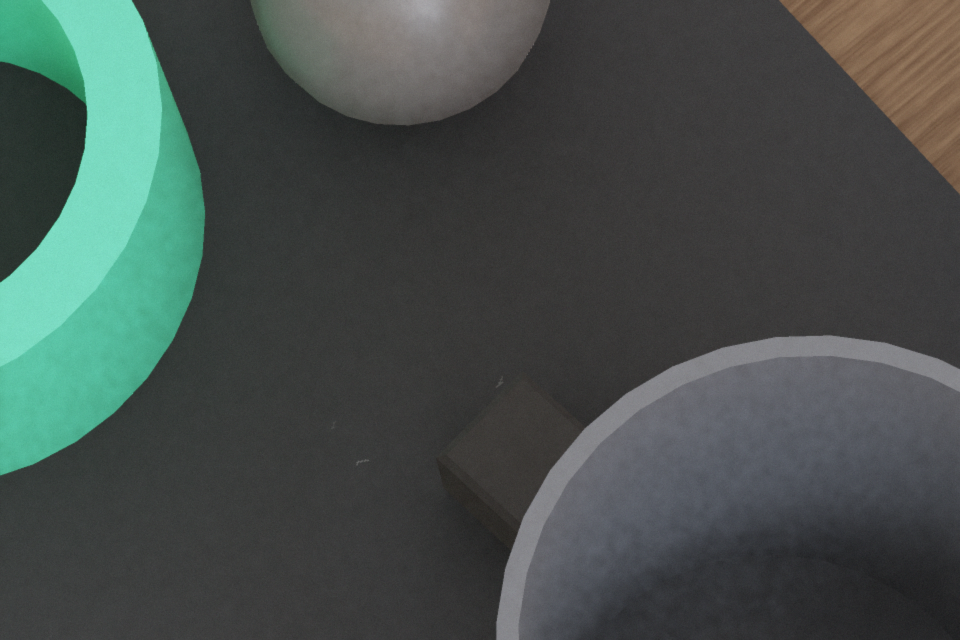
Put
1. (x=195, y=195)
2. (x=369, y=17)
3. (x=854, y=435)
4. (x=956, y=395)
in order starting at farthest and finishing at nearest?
1. (x=195, y=195)
2. (x=369, y=17)
3. (x=854, y=435)
4. (x=956, y=395)

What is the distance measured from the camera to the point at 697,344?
472 millimetres

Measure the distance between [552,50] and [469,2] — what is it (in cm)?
5.1

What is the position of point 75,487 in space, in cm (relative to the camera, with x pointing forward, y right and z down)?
(46.9, -7.5, 3.1)

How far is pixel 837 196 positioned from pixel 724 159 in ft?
0.075

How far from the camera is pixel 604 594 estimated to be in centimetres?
42.9

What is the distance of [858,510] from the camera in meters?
0.417

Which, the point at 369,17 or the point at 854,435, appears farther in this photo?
the point at 369,17

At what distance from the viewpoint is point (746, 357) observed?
0.351 m

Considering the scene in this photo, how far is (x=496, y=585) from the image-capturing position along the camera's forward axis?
1.502 feet

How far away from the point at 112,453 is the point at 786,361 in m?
0.164

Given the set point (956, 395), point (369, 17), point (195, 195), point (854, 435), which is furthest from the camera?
point (195, 195)

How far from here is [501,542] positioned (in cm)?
46.0

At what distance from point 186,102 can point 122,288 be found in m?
0.065

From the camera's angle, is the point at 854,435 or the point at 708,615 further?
the point at 708,615

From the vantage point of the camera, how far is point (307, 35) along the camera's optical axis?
451 mm

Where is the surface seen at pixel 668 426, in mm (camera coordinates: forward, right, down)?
(365, 27, 15)

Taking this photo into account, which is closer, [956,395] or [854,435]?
[956,395]

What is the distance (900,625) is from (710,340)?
0.064m

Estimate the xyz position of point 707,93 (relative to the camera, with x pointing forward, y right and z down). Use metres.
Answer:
(0.489, 0.044, -0.044)

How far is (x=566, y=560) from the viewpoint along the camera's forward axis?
1.243 feet

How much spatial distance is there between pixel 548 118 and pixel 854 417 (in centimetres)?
13.4

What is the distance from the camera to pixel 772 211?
0.480 meters
